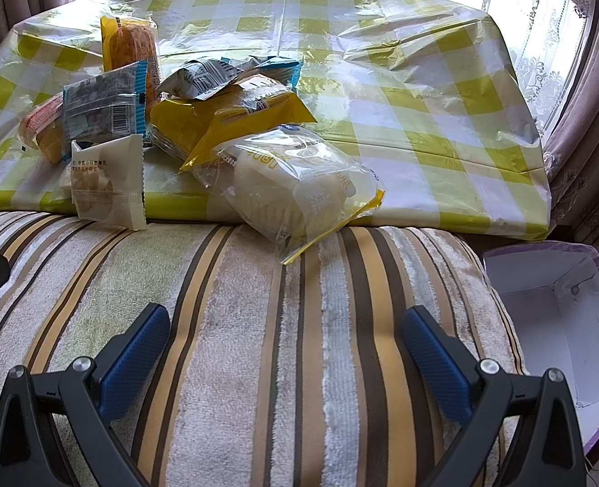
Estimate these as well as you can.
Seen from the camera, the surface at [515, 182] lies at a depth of 9.1 inches.
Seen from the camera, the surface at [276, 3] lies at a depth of 15.6 inches.
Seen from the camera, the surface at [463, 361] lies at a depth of 2.8 inches.
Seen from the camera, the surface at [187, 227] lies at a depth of 6.6 inches.
